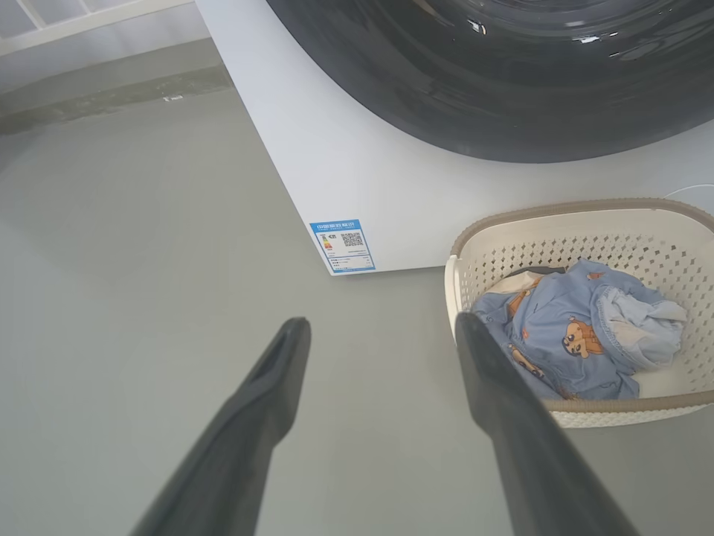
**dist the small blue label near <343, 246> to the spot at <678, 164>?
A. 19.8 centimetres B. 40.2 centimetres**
B

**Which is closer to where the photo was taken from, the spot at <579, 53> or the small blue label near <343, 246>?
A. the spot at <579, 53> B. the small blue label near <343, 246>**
A

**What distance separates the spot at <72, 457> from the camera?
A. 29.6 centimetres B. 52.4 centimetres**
B

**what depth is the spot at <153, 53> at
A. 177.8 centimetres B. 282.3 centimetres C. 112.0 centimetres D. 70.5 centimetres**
C

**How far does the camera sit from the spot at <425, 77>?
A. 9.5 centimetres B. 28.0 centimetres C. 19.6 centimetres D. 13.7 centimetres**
B

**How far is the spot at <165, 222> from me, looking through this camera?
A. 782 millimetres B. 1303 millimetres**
A

